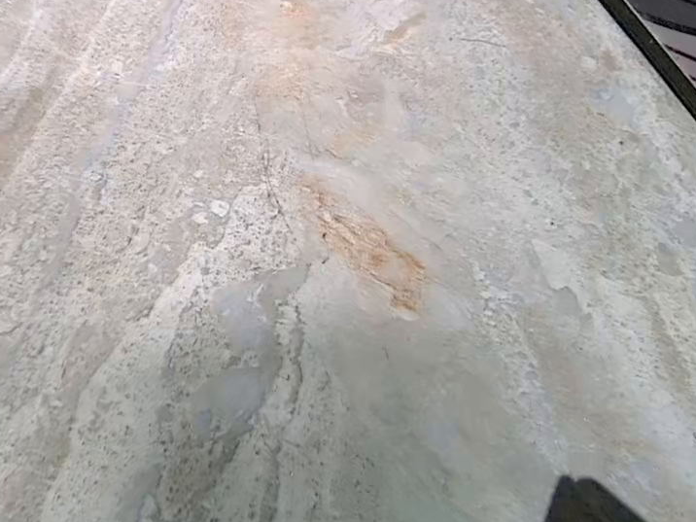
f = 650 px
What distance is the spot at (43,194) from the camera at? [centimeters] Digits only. 20.2
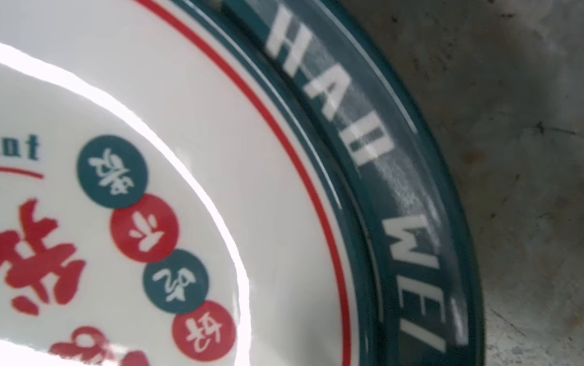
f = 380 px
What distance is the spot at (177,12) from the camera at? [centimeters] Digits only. 8.3
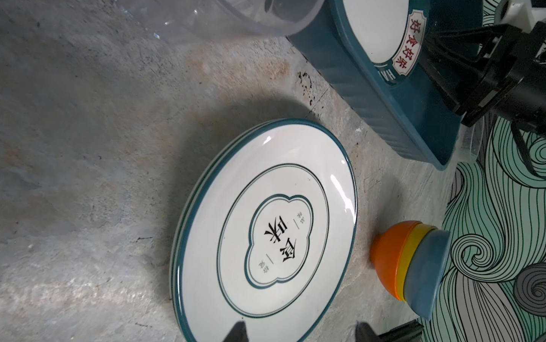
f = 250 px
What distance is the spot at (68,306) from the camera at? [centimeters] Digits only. 14.7
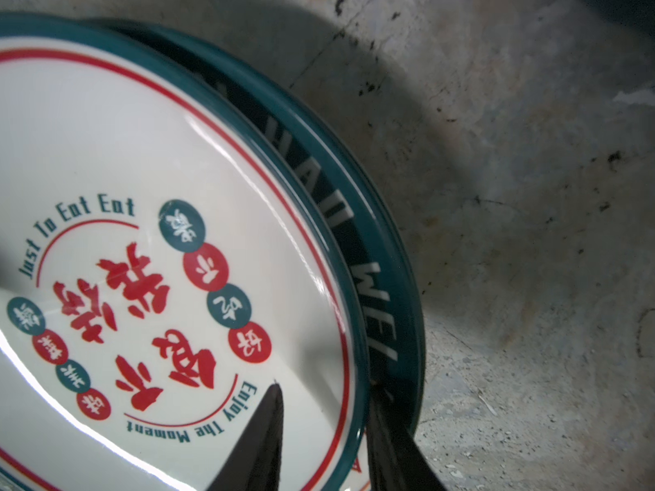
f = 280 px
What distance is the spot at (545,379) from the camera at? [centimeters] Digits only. 11.4
